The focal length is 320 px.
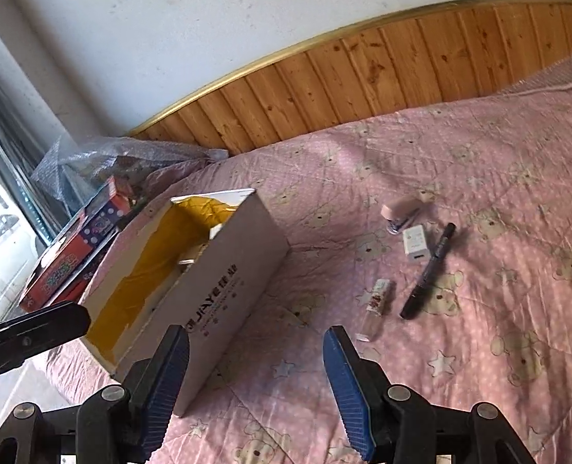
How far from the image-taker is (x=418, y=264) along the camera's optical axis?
0.367 meters

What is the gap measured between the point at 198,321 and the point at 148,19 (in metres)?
0.832

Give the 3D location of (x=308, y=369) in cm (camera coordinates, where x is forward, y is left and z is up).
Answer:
(32.8, -2.7, -15.2)

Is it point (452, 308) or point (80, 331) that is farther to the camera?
point (452, 308)

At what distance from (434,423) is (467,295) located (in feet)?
0.920

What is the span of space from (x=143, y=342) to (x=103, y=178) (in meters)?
0.889

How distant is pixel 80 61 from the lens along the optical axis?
0.831m

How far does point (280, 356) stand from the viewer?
0.357m

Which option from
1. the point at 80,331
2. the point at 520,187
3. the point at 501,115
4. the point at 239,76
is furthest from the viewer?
the point at 239,76

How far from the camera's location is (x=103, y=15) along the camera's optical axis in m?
0.682

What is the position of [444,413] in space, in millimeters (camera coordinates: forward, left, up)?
(72, -47, -51)

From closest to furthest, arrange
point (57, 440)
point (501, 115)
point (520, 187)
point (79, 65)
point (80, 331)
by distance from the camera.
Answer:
1. point (57, 440)
2. point (80, 331)
3. point (520, 187)
4. point (501, 115)
5. point (79, 65)

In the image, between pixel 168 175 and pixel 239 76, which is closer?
pixel 239 76

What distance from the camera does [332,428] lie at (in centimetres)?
26.0

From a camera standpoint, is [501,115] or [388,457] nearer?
[388,457]

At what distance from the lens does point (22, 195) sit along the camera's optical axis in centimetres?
92.7

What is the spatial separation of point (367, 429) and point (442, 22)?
29.04 inches

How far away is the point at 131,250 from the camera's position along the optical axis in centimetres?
51.3

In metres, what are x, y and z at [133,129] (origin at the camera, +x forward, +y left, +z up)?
(1.011, 0.544, 0.382)

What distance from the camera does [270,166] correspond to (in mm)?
778

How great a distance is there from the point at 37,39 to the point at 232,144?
3.051 feet

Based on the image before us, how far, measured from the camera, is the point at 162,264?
1.833 ft

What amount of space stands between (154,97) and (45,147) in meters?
0.582
